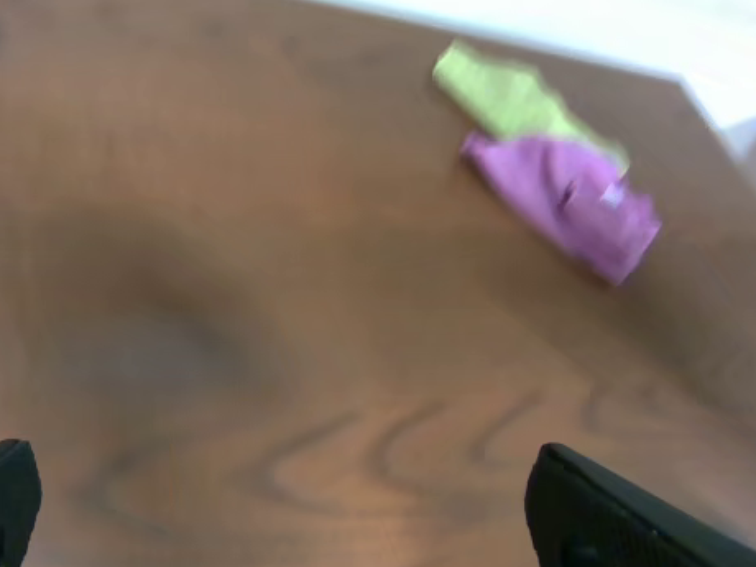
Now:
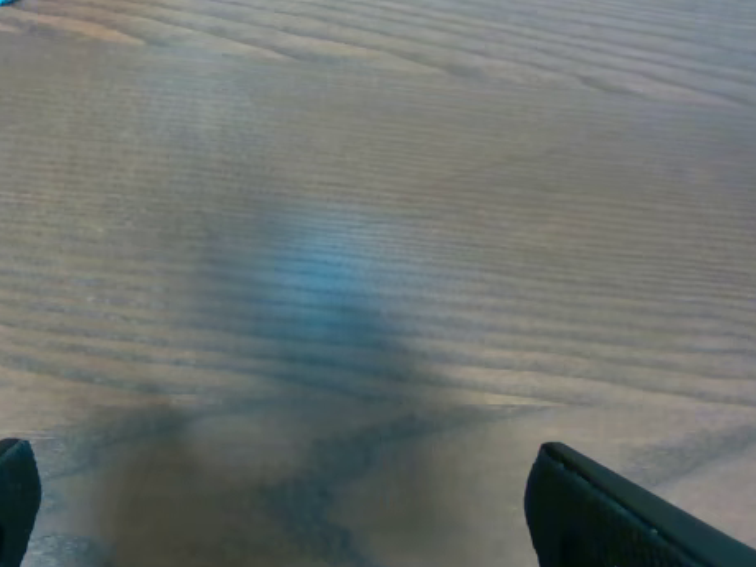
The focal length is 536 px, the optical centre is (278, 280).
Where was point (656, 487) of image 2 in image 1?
[279, 461]
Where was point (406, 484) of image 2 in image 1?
[150, 477]
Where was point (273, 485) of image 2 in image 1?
[78, 488]
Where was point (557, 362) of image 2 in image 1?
[237, 401]
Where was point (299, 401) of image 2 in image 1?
[92, 442]
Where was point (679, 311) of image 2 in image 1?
[308, 363]
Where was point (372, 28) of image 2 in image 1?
[142, 182]
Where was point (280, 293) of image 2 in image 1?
[80, 379]
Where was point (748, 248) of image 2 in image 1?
[352, 321]
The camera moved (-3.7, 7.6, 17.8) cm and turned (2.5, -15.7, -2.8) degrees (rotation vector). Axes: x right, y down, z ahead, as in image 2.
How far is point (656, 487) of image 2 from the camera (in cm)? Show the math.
Same point in image 1: (279, 461)
Lens distortion: small
Corrected for the turn = (279, 461) rotated by (-2.5, 15.7, 2.8) degrees = (421, 498)
Disparity in x = 421 - 656 = -235 px
Pixels from centre = 421 - 278 = 143 px
Depth = (focal length * move right - pixels from centre * move ahead) / disparity = (536 * (-3.7) - 143 * 17.8) / (-235) = (-1983.2 - 2545.4) / (-235) = -4528.6 / (-235) = 19.3 cm
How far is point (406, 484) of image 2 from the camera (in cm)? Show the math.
Same point in image 1: (150, 477)
Lens distortion: small
Corrected for the turn = (150, 477) rotated by (-2.5, 15.7, 2.8) degrees = (288, 495)
Disparity in x = 288 - 406 = -118 px
Pixels from centre = 288 - 278 = 10 px
Depth = (focal length * move right - pixels from centre * move ahead) / disparity = (536 * (-3.7) - 10 * 17.8) / (-118) = (-1983.2 - 178) / (-118) = -2161.2 / (-118) = 18.3 cm
